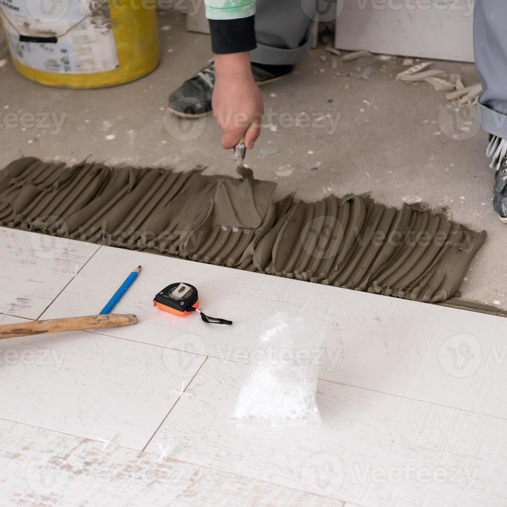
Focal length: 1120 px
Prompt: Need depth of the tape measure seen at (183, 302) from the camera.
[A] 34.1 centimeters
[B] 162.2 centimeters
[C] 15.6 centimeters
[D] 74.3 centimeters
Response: B

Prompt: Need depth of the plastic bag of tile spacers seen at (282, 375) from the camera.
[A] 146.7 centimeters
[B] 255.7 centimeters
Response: A

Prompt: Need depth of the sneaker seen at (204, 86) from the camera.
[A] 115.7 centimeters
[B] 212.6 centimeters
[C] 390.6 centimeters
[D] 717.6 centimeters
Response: B

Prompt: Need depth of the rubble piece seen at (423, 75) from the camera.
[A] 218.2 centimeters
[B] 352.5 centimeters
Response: A

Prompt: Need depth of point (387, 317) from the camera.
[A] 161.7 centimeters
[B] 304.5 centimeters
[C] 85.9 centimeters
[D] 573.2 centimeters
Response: A

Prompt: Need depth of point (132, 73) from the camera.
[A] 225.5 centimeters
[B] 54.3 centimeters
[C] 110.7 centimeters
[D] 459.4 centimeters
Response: A

